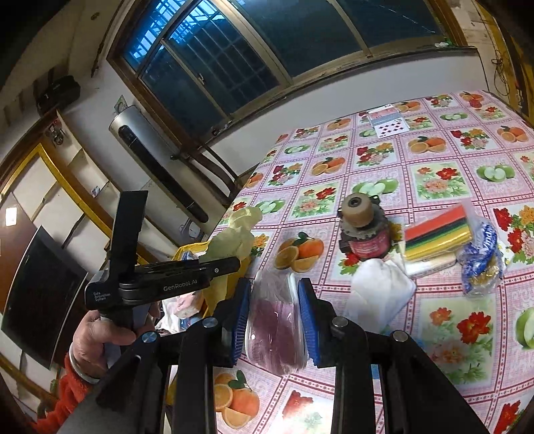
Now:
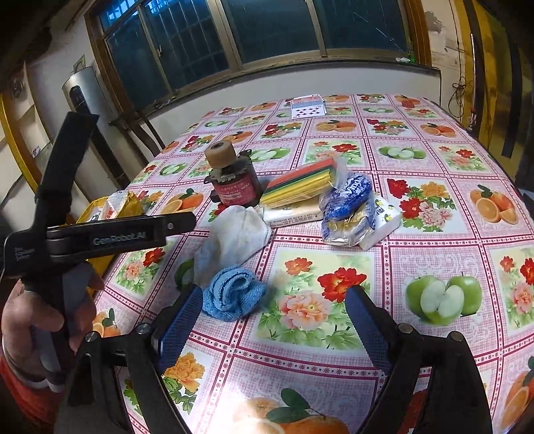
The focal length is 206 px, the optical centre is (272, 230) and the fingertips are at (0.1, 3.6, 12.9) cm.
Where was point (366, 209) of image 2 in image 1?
[497, 262]
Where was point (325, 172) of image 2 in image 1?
[465, 227]
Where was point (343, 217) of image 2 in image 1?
[480, 272]
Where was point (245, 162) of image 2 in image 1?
[378, 212]
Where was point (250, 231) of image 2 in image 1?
[399, 289]
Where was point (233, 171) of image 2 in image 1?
[371, 225]
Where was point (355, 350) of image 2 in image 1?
[481, 381]
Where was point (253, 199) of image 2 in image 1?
[387, 248]
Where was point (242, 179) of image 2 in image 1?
[379, 233]
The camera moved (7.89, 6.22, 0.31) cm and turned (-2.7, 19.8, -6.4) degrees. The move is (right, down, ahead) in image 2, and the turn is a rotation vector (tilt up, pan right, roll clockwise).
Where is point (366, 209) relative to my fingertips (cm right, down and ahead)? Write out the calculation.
Match in image 1: (497, 262)
Lens distortion: too large to triangulate
Depth: about 15.9 cm
Right of the camera: about 7.9 cm
Down from the camera: about -1.7 cm
Offset = (right, down, depth) - fingertips = (7.9, -1.7, 15.9) - (0.1, 3.6, 12.9) = (7.8, -5.3, 3.0) cm
If I closed now, would that point be between the fingertips? no
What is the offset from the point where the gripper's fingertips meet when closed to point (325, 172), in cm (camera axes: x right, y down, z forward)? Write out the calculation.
Match in image 1: (465, 227)
Lens distortion: too large to triangulate
Depth: about 18.4 cm
Right of the camera: about 5.0 cm
Down from the camera: about -5.4 cm
Offset = (right, down, depth) - fingertips = (5.0, -5.4, 18.4) - (0.1, 3.6, 12.9) = (4.9, -9.0, 5.5) cm
If I closed now, would that point be between the fingertips? no
